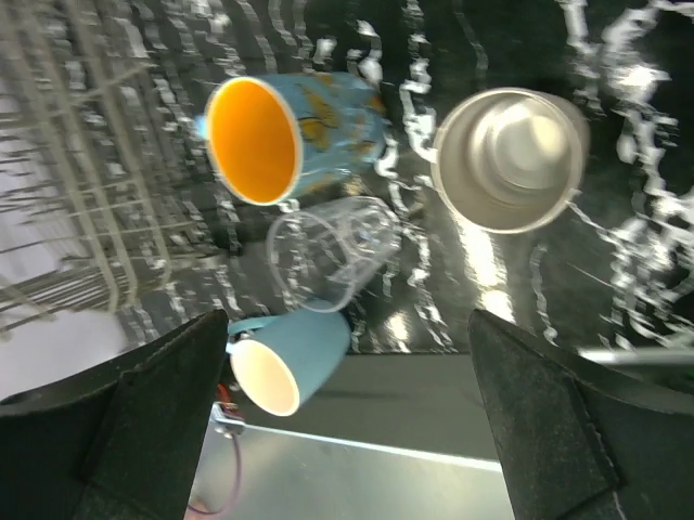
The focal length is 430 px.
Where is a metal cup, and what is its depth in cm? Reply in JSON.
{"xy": [510, 158], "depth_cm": 29.7}
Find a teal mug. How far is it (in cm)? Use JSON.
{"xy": [282, 135], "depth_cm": 33.0}
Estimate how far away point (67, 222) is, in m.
0.752
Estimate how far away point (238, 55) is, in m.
0.409
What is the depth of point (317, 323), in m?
0.424
